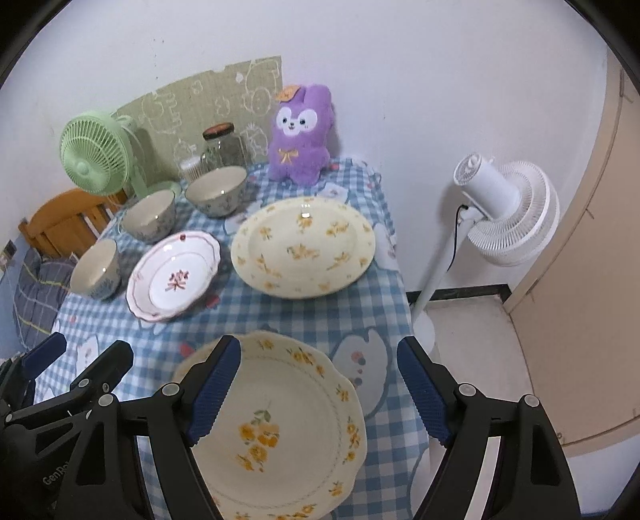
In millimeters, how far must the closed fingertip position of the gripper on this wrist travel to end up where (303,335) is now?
165

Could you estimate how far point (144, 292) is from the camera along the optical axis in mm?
327

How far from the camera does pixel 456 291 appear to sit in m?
1.08

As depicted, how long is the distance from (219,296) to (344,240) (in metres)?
0.20

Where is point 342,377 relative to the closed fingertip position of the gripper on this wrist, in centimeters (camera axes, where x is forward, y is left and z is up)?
(9.1, -2.2, -6.2)

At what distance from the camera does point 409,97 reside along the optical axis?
0.43 meters

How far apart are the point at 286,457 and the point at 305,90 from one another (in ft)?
1.99

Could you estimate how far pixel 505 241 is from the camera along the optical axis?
1.417ft

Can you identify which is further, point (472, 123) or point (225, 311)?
point (472, 123)

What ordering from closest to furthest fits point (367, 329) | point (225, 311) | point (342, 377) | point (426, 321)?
1. point (342, 377)
2. point (367, 329)
3. point (225, 311)
4. point (426, 321)

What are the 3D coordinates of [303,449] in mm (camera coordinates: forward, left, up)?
(197, 15, -171)

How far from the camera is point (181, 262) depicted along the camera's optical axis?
371mm

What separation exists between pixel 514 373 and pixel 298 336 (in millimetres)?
1175

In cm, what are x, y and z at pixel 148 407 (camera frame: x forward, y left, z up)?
(5.9, 5.7, -4.5)

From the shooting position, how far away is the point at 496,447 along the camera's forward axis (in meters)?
0.65

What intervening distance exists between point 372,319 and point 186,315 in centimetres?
25.5

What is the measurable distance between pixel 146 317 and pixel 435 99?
0.72 meters

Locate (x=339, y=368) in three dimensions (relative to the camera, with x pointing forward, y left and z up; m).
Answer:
(0.260, -0.024, -0.104)

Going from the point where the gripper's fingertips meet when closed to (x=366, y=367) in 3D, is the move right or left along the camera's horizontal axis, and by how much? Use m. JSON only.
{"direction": "right", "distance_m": 0.053}

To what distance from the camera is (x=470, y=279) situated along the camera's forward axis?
3.285ft

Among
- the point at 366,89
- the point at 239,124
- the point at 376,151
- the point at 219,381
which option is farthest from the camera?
the point at 376,151

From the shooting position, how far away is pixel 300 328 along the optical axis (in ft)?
0.96

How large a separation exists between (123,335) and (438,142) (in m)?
0.79

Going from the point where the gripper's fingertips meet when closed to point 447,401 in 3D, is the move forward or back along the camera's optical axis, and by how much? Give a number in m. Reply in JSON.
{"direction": "back", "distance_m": 0.062}

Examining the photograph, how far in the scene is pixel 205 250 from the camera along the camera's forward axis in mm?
366

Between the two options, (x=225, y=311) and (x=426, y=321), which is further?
(x=426, y=321)
